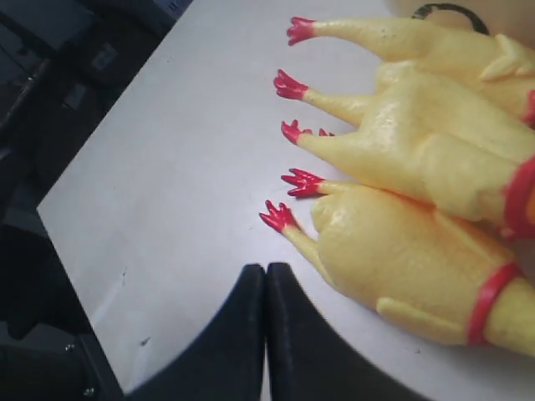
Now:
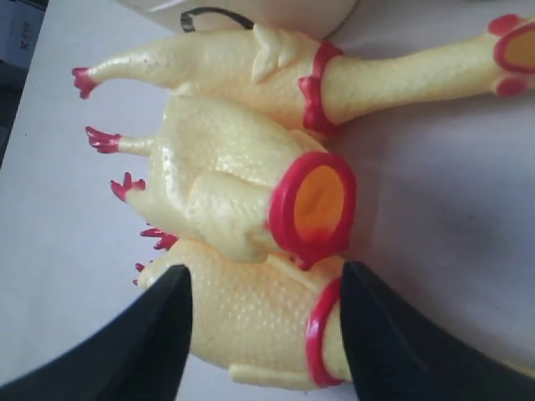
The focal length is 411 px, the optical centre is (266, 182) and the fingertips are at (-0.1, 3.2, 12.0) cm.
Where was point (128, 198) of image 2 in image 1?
[299, 140]
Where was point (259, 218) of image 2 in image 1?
[500, 182]
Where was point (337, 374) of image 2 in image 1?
[493, 335]
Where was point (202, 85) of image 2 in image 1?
[426, 67]
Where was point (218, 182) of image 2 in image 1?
[457, 144]
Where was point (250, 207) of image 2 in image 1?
[493, 171]
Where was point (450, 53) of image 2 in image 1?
out of view
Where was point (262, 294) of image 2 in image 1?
[440, 251]
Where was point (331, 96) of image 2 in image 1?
out of view
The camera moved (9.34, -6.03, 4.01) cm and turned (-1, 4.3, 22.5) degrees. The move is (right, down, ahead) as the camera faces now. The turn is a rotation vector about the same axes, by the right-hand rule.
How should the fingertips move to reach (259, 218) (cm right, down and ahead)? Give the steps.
In image 1: (500, 182)
Lens distortion: small
Without the rotation = (500, 182) rotated by (1, -4.3, -22.5) degrees = (444, 95)
Parallax in x = 444 - 259 = 185 px
Pixels from centre = 444 - 266 = 178 px
Depth = (focal length * move right - pixels from centre * move ahead) / parallax = (411 * 9.34 - 178 * 4.01) / 185 = (3838.74 - 713.78) / 185 = 3124.96 / 185 = 16.9 cm
Right of the camera = (x - centre x) * depth / focal length = (259 - 266) * 16.9 / 411 = -0.3 cm
Down from the camera = (y - centre y) * depth / focal length = (218 - 182) * 16.9 / 411 = 1.5 cm
Offset = (right, down, depth) - fingertips = (-0.3, 1.5, 16.9) - (-0.1, 3.2, 12.0) = (-0.2, -1.7, 4.9) cm
Between the fingers? no
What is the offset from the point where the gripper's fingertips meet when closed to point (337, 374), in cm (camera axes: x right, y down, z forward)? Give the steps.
In image 1: (493, 335)
Lens distortion: small
Without the rotation = (493, 335) rotated by (1, -4.3, -22.5) degrees = (491, 233)
Parallax in x = 491 - 337 = 154 px
Pixels from centre = 491 - 266 = 225 px
Depth = (focal length * move right - pixels from centre * move ahead) / parallax = (411 * 9.34 - 225 * 4.01) / 154 = (3838.74 - 902.25) / 154 = 2936.49 / 154 = 19.1 cm
Right of the camera = (x - centre x) * depth / focal length = (337 - 266) * 19.1 / 411 = 3.3 cm
Down from the camera = (y - centre y) * depth / focal length = (374 - 182) * 19.1 / 411 = 8.9 cm
Offset = (right, down, depth) - fingertips = (3.3, 8.9, 19.1) - (-0.1, 3.2, 12.0) = (3.4, 5.7, 7.1) cm
Between the fingers? no
